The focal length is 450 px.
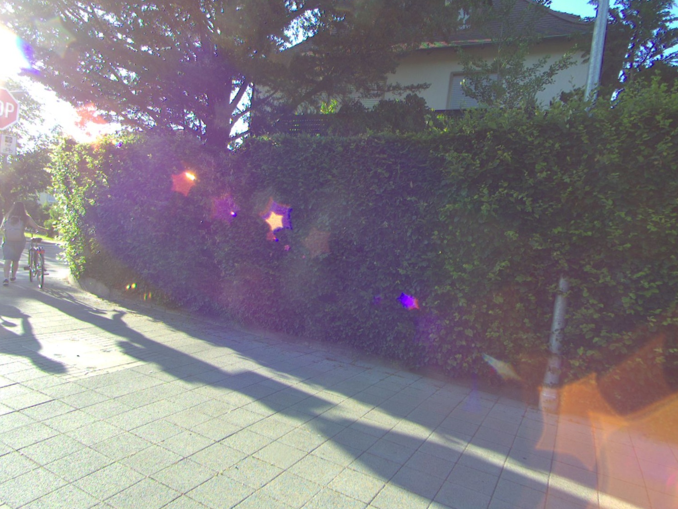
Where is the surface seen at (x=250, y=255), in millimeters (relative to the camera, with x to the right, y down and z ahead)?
(-1303, 17, 6606)

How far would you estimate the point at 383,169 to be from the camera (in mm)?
5677

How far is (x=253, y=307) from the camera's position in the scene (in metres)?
6.81

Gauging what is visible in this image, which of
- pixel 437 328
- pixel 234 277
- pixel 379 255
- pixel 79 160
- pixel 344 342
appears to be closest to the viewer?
pixel 437 328

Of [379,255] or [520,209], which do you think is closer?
[520,209]

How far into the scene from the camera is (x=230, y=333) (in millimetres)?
6692

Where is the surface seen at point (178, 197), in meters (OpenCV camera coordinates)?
(-2.58, -0.89, 7.23)

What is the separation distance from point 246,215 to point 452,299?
3.16m

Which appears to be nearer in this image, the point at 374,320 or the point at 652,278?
the point at 652,278

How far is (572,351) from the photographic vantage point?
475 centimetres

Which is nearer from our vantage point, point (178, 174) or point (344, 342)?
point (344, 342)

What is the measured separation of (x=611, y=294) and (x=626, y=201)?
35.0 inches

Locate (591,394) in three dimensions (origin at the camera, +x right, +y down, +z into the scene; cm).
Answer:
(257, 137, 469)

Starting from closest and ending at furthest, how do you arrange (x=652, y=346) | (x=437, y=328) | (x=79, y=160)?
(x=652, y=346) < (x=437, y=328) < (x=79, y=160)

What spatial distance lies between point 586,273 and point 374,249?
2.34 meters

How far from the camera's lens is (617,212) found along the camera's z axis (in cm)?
453

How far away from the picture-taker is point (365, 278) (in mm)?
5833

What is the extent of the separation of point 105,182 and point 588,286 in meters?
7.30

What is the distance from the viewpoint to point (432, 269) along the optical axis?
5.46 metres

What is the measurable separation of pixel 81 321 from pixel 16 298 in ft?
7.13

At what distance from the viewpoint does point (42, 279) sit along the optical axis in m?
8.45

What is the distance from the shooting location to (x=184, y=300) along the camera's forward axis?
737 centimetres

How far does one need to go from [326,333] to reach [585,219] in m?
3.38
